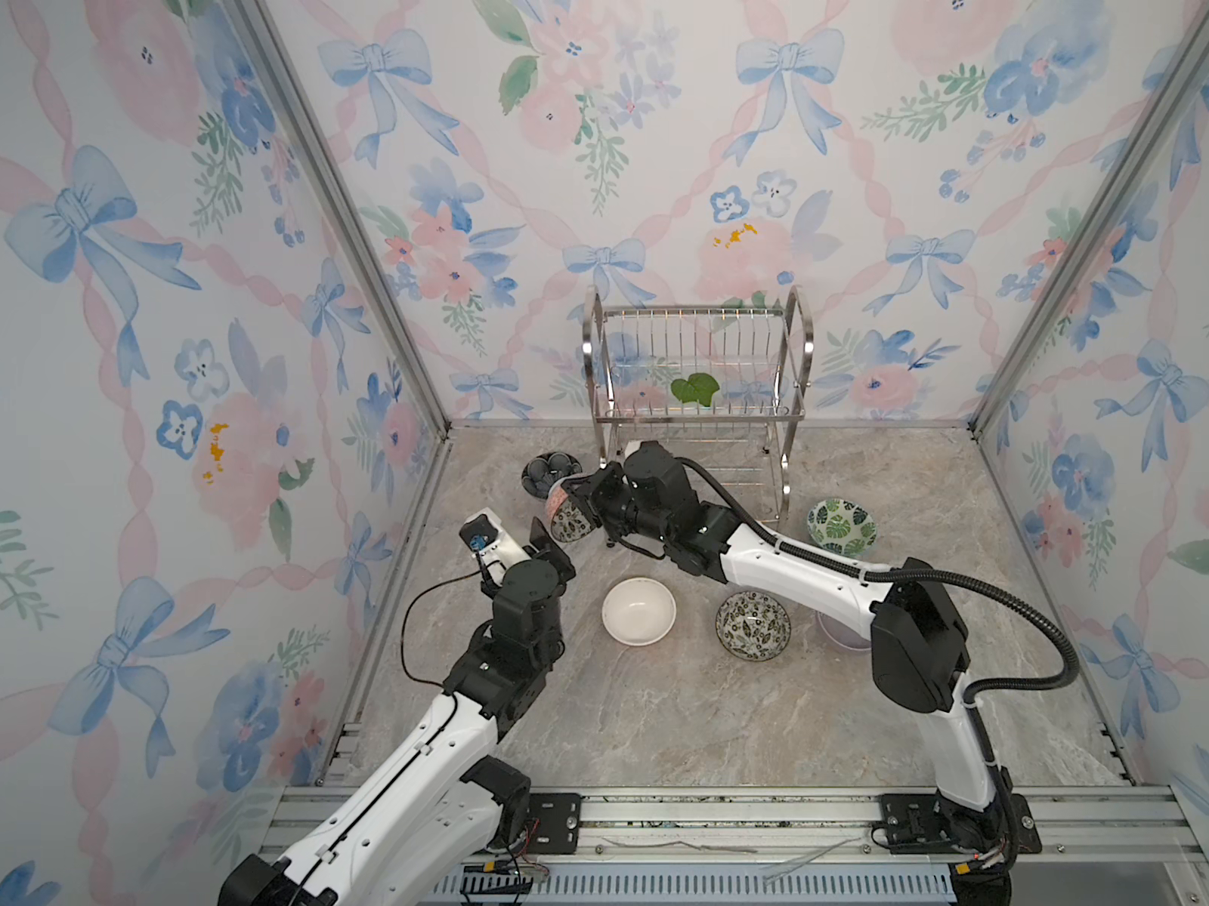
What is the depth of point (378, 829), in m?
0.447
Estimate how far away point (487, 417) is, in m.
1.264
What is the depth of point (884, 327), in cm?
108.1
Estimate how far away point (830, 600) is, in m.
0.559
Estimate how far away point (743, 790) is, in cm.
78.8
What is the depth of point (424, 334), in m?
1.096
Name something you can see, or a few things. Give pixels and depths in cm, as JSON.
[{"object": "orange bowl white inside", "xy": [639, 611], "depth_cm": 93.1}, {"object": "dark blue petal bowl", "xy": [548, 466], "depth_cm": 110.8}, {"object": "green leaf rack ornament", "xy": [699, 386], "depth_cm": 90.3}]
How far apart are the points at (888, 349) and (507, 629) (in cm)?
91.6
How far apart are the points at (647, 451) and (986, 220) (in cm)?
72.5
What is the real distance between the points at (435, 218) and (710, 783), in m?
0.969
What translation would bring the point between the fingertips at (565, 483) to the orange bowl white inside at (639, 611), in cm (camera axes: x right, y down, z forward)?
9.8, 21.1, 12.1
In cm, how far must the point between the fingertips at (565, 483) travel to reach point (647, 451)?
19.7
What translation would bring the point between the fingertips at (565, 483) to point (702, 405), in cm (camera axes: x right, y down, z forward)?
19.9, -12.1, 6.7
